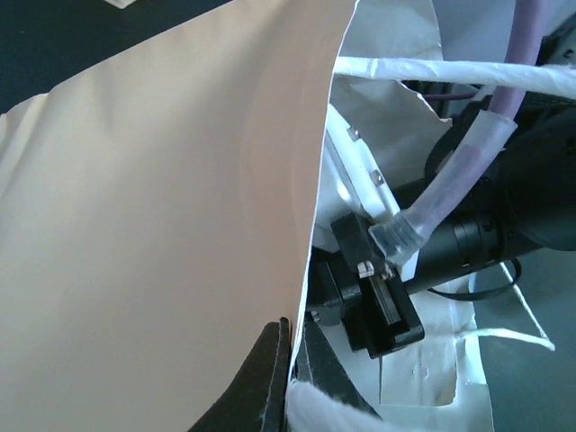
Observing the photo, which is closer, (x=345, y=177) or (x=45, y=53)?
(x=345, y=177)

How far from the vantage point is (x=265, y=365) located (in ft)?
0.218

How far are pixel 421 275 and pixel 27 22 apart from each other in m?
0.544

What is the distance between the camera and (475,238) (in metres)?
0.166

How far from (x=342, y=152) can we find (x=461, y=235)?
9.1cm

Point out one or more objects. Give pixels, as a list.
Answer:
- paper bag (163, 226)

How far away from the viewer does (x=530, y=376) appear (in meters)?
0.374

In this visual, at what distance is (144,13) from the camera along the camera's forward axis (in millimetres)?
498

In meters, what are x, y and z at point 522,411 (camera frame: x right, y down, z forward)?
(0.237, 0.196, 0.355)

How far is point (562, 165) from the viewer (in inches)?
4.88

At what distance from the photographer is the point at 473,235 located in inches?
6.52

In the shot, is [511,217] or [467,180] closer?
[467,180]

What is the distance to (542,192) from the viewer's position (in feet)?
0.437

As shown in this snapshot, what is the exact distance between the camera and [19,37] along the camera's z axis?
422 millimetres

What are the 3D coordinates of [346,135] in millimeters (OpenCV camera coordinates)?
(18, -26, 110)

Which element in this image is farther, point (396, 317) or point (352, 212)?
point (396, 317)

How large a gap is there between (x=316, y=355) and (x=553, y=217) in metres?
0.117

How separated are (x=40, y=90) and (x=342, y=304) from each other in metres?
0.428
